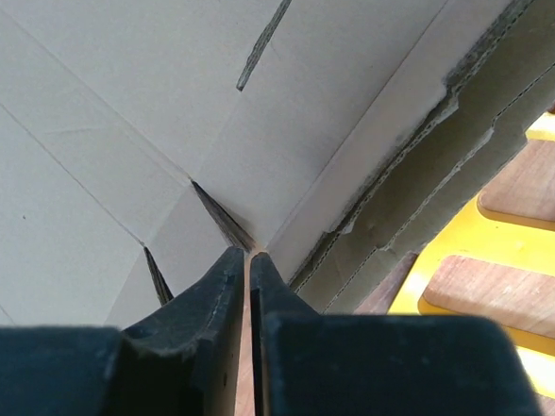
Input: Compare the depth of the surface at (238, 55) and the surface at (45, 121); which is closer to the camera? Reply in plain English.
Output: The surface at (238, 55) is nearer the lens.
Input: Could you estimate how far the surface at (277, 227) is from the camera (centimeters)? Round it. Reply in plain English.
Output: Roughly 22 centimeters.
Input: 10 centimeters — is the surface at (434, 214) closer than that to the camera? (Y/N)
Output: N.
